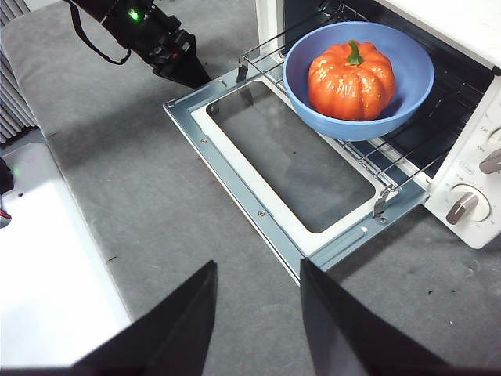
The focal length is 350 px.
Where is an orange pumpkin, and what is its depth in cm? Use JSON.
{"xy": [351, 81], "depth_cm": 31.6}
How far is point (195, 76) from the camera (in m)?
0.483
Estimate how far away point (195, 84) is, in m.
0.491
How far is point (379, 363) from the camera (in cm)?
6.6
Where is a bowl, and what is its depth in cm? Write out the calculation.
Pixel: (407, 63)
Edges: (289, 97), (431, 61)
Span in the image = sqrt((431 - 289)**2 + (97 - 61)**2) = 146 px
Actual span ~ 13.3 cm
Distance from the camera = focal length * actual span / span in the image = 350 * 13.3 / 146 = 31.9 cm
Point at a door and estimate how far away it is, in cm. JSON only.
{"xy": [274, 173], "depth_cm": 43.9}
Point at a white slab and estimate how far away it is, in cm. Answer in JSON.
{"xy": [55, 259], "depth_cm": 39.6}
